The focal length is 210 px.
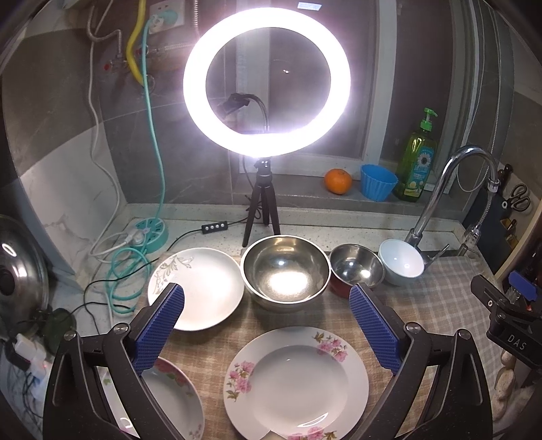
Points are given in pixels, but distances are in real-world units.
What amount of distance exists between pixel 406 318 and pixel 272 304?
10.65 inches

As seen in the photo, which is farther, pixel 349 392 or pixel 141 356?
pixel 349 392

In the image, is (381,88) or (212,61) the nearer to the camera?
(212,61)

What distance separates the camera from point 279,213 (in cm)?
53.9

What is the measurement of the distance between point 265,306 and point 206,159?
1.161 feet

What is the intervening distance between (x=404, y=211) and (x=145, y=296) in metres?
0.688

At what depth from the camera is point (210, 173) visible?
488mm

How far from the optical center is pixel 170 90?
0.350 meters

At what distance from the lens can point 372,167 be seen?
0.535 m

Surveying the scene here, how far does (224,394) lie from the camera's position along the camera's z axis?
0.204m

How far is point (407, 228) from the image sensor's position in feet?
1.789

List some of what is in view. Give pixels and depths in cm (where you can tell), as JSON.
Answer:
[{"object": "large steel bowl", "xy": [286, 271], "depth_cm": 36.6}, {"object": "white leaf-pattern plate", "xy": [200, 288], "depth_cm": 36.5}, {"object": "white bowl", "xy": [401, 264], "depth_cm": 37.5}, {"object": "tripod", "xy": [264, 179], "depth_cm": 39.7}, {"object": "power strip", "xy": [146, 234], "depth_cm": 47.6}, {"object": "pot lid", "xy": [17, 271]}]

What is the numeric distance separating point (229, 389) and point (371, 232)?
52.2 centimetres

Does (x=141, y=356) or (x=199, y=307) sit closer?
(x=141, y=356)

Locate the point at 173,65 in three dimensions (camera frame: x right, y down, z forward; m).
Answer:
(-0.200, -0.339, 0.313)

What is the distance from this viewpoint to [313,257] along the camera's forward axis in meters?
0.362

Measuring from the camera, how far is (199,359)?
26.3 centimetres

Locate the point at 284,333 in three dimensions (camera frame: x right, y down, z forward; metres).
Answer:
(0.025, 0.163, 0.282)
